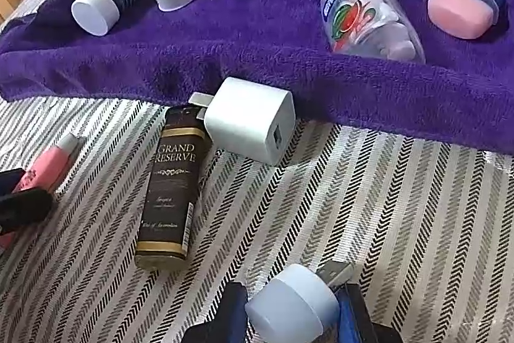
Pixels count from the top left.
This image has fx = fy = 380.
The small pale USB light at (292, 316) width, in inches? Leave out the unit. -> 0.9
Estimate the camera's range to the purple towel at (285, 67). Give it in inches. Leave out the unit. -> 5.5
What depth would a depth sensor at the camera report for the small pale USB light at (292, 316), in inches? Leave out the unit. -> 4.2
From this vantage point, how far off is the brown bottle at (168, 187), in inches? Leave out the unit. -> 6.1
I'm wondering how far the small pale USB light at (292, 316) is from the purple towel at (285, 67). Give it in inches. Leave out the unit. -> 3.5
